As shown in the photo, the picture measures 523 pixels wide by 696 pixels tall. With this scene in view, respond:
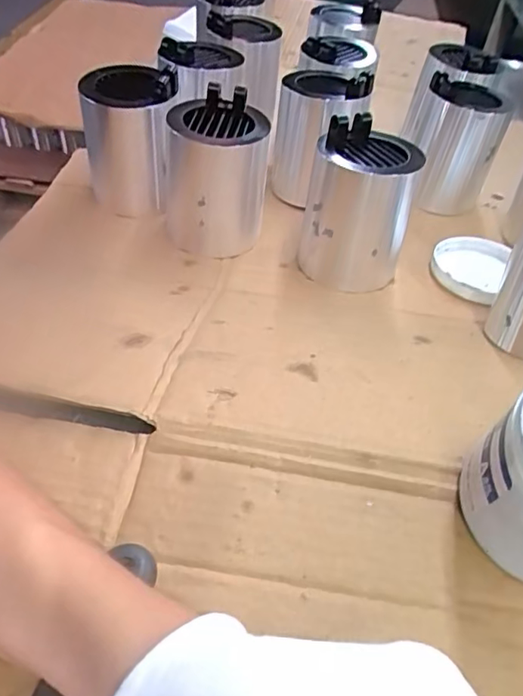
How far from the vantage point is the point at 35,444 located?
0.28 metres

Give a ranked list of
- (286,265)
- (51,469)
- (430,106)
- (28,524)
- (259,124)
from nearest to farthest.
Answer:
(28,524), (51,469), (259,124), (286,265), (430,106)

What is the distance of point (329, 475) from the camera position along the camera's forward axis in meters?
0.28

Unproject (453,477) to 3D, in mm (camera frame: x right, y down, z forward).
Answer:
(100, 67, 282)

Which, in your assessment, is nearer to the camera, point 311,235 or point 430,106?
point 311,235

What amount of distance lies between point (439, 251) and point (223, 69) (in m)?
0.28

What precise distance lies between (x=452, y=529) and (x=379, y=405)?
0.08 meters

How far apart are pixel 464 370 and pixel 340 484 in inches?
5.99

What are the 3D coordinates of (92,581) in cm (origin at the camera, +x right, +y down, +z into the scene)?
(-5.6, 7.7, 18.0)

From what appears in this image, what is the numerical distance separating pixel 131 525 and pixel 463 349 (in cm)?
27.3

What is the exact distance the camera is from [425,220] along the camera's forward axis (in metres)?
0.58

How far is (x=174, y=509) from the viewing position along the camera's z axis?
0.866 ft

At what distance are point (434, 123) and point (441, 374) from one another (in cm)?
32.3

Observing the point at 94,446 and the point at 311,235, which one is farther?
the point at 311,235

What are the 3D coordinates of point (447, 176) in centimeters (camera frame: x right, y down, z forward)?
(20.0, -18.5, 58.6)

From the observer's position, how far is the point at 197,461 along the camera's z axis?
0.28 metres

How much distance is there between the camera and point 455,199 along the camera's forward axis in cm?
60.6

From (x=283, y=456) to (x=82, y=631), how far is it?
0.443 feet

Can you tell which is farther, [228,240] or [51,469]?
[228,240]

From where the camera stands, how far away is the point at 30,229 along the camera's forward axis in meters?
0.52

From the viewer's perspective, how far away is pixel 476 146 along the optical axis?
1.793ft

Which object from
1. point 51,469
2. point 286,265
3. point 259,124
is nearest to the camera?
point 51,469

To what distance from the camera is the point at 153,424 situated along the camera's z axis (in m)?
0.29
